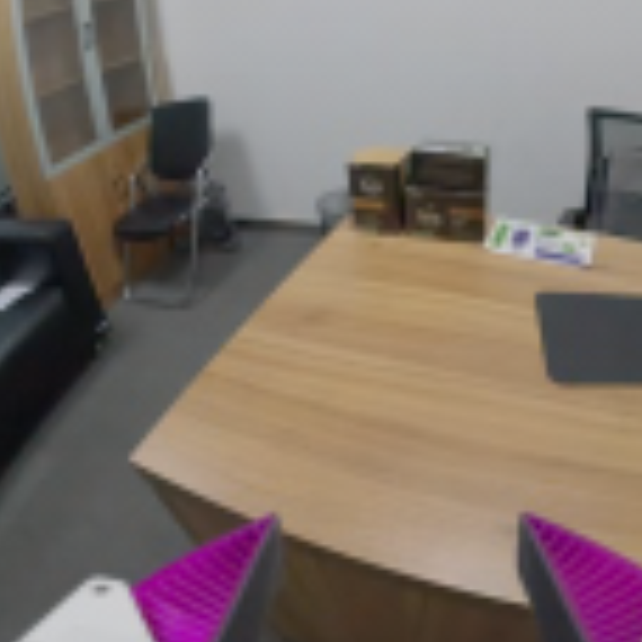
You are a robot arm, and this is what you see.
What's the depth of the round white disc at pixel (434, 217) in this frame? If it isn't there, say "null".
null

Is a tall cabinet visible? True or false?
true

For the spot at pixel (104, 335) and the desk at pixel (419, 419), how much farther from the camera is the first? If it isn't there, say "null".
1.43 meters

What's the camera depth reading for the spot at pixel (8, 526)?
1.37 meters

